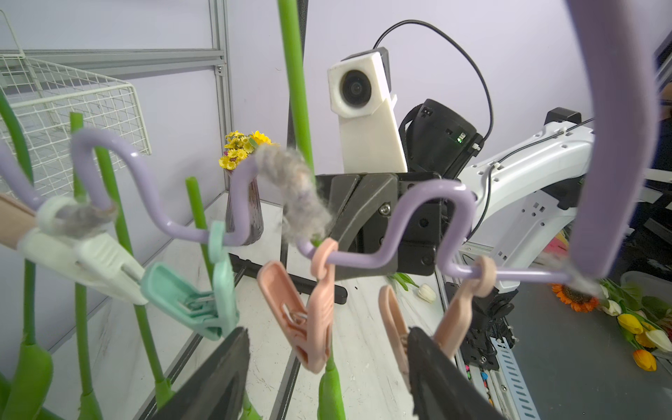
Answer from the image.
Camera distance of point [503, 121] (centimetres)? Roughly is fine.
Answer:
Point [503, 121] sits about 62 cm away.
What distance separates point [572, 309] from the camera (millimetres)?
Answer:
Roughly 653 mm from the viewpoint.
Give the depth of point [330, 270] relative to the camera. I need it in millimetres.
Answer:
It's about 105 mm away.
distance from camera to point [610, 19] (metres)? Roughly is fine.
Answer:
The camera is 0.06 m from point [610, 19].
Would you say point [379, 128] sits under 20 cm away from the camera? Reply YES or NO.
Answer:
YES
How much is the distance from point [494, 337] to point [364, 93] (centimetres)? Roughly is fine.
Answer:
Close to 62 cm.
